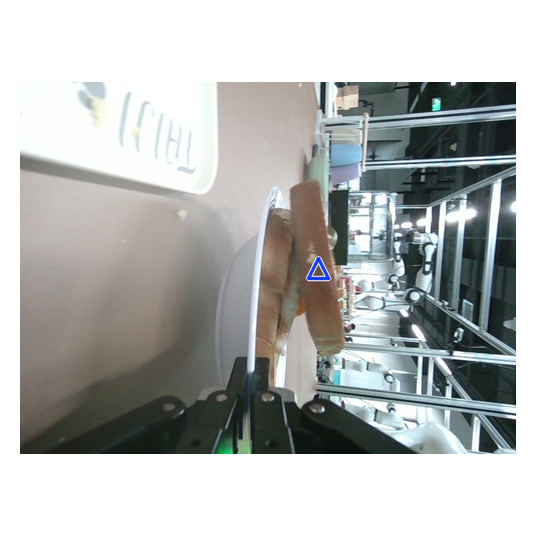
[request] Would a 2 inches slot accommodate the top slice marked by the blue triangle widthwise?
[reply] yep
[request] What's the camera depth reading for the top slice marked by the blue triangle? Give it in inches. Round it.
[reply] about 6 inches
